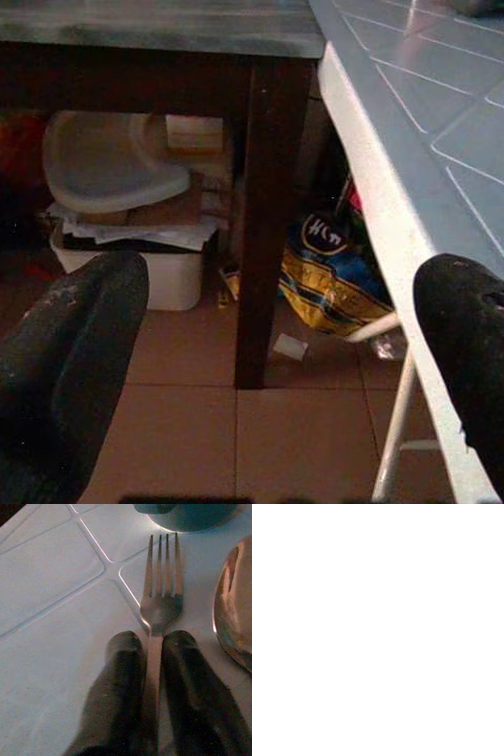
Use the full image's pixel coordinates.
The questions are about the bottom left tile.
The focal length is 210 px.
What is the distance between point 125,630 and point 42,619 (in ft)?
0.181

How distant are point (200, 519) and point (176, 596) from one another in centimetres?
5.8

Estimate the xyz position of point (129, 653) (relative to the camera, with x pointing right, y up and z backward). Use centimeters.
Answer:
(0.1, -0.8, -7.7)

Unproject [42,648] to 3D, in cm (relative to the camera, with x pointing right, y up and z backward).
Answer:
(-4.5, -1.0, -11.8)

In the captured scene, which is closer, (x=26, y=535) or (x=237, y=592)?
(x=237, y=592)

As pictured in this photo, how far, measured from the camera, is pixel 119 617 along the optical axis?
0.113 metres

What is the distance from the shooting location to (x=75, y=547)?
164mm

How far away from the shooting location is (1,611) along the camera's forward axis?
143 mm

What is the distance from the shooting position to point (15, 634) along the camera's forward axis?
129 mm

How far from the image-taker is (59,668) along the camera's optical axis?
0.108 m

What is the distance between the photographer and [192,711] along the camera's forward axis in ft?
0.198

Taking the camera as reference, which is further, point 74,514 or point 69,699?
point 74,514

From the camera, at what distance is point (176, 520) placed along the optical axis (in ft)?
0.447

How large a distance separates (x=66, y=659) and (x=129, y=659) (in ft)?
0.159

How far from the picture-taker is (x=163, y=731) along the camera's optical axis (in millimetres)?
79

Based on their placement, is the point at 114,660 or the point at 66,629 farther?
the point at 66,629

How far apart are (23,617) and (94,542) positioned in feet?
0.244
